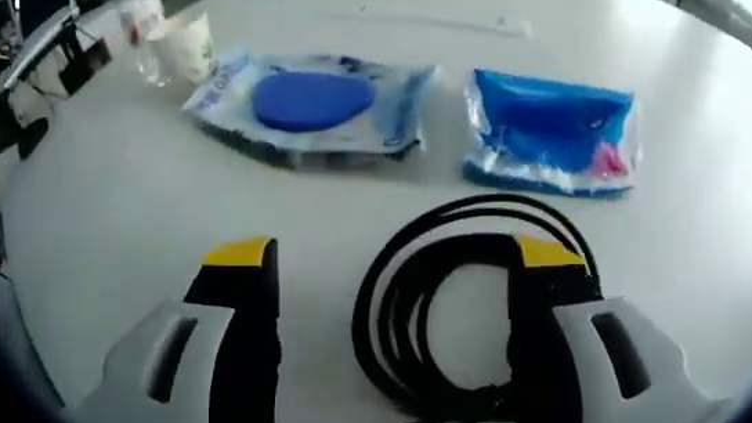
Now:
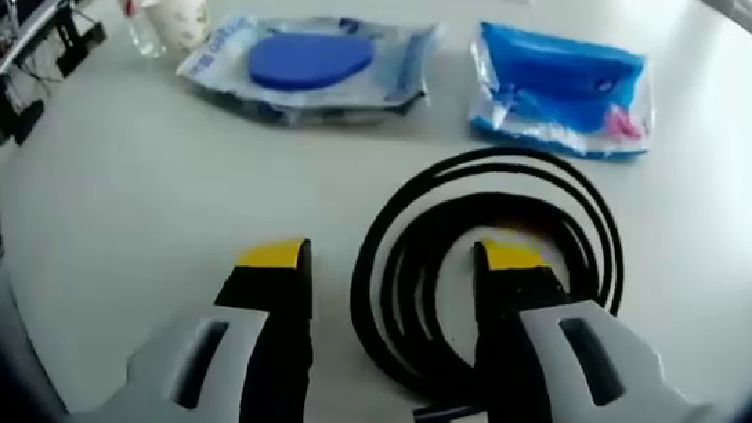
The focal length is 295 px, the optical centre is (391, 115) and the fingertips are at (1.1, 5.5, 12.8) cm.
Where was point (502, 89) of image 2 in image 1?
[493, 132]
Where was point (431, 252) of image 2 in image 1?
[424, 287]
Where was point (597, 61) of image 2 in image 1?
[587, 101]
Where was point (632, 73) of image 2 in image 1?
[621, 111]
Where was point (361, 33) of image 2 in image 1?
[361, 73]
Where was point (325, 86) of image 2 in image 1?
[328, 129]
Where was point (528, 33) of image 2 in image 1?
[519, 78]
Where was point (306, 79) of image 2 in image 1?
[309, 121]
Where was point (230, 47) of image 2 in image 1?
[235, 85]
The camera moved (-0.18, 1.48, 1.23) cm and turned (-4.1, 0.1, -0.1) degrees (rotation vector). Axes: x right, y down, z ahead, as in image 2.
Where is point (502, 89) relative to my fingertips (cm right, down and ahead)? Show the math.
In image 1: (493, 132)
Lens distortion: too large to triangulate
Depth by eye ~ 17.0 cm
Right of the camera ~ 6.8 cm
Down from the camera ~ -1.6 cm
From the fingertips = (right, down, depth) - fingertips = (6.8, -1.6, 17.0) - (1.1, 5.5, 12.8) = (5.7, -7.1, 4.2) cm
Between the fingers? no
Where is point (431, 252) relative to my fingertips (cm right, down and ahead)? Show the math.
In image 1: (424, 287)
Lens distortion: too large to triangulate
Depth by eye ~ 12.0 cm
Right of the camera ~ 1.8 cm
Down from the camera ~ 6.1 cm
From the fingertips = (right, down, depth) - fingertips = (1.8, 6.1, 12.0) - (1.1, 5.5, 12.8) = (0.7, 0.6, -0.8) cm
Between the fingers? yes
